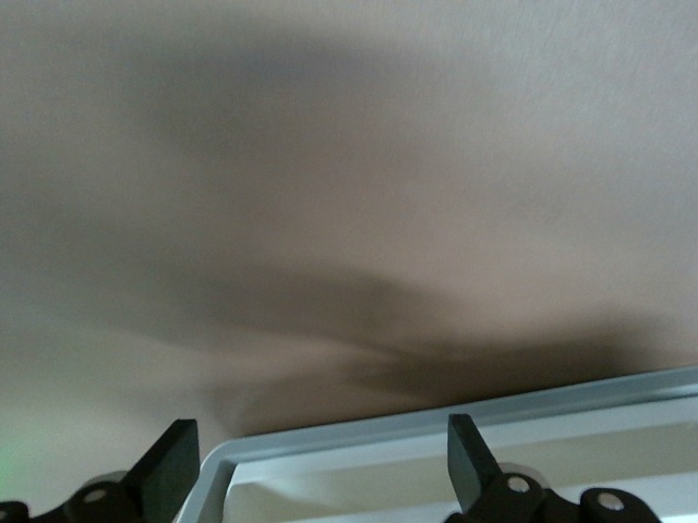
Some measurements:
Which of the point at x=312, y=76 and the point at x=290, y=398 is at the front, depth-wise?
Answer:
The point at x=312, y=76.
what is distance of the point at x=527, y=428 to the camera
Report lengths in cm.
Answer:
19.6 centimetres.
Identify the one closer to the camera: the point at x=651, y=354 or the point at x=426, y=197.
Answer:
The point at x=426, y=197.
